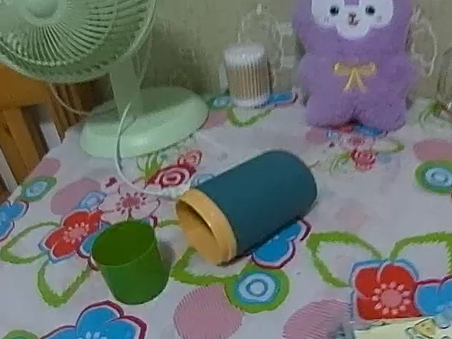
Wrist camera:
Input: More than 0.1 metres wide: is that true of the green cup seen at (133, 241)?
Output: No
